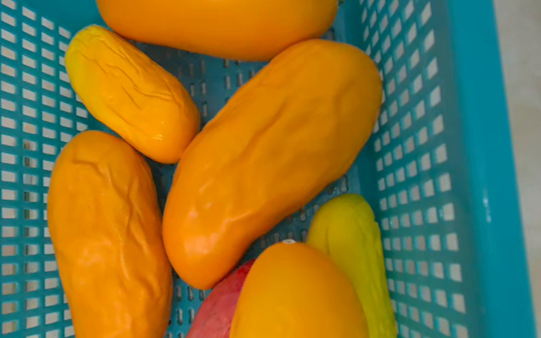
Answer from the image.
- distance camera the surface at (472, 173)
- 13.4 centimeters or so.
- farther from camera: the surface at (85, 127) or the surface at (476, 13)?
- That's the surface at (85, 127).
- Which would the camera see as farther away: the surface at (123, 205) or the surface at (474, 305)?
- the surface at (123, 205)
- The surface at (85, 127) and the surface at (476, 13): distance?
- That's roughly 24.4 centimeters.
